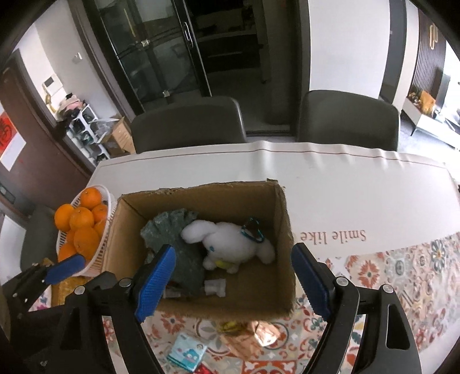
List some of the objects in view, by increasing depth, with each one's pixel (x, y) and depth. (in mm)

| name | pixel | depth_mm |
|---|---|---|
| orange plastic wrapper | [249, 343] | 198 |
| white plush toy | [227, 247] | 237 |
| dark green cloth | [189, 273] | 244 |
| orange fruit | [86, 241] | 259 |
| cardboard box | [258, 291] | 262 |
| orange fruit | [99, 227] | 314 |
| orange fruit | [100, 212] | 355 |
| orange fruit | [90, 197] | 357 |
| black chair | [327, 116] | 407 |
| black chair | [200, 121] | 445 |
| cardboard box | [120, 141] | 1345 |

